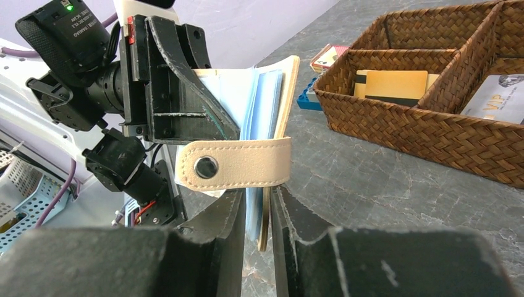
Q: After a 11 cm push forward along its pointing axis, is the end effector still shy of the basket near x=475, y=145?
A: No
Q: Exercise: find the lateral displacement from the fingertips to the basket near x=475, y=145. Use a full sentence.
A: The off-center distance of the basket near x=475, y=145 from the gripper centerline is 19.8 cm right.
